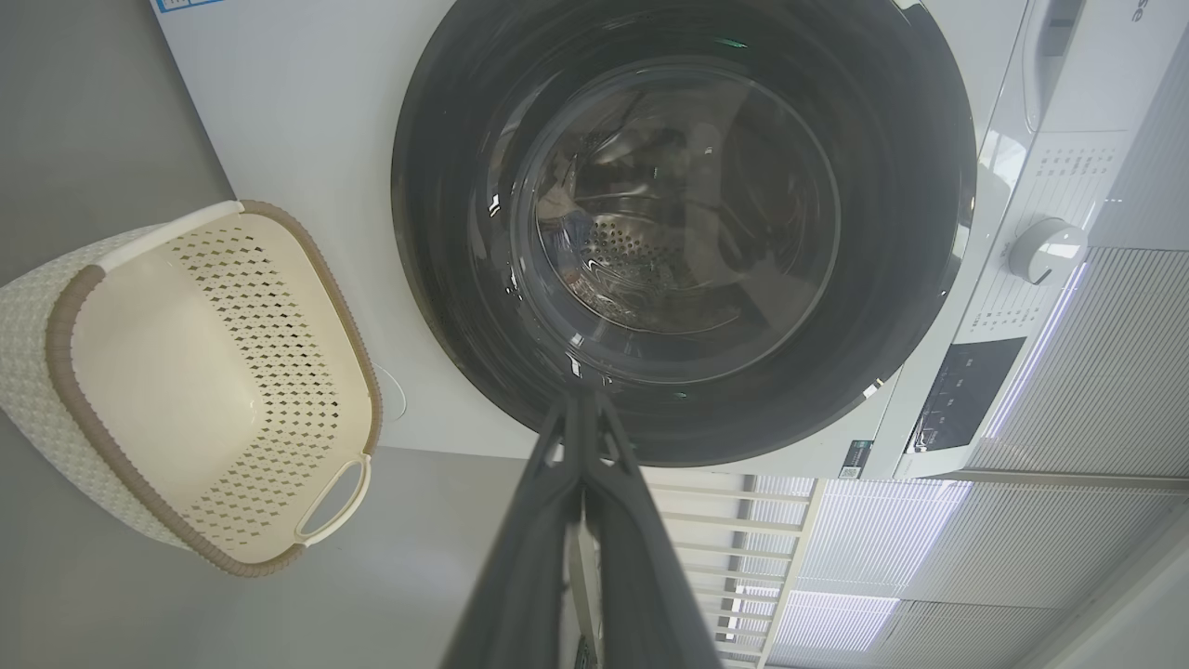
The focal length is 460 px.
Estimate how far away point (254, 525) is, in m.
0.439
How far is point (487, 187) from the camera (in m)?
0.401
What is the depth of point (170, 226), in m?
0.296
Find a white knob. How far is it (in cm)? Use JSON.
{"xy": [1044, 252], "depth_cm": 38.0}
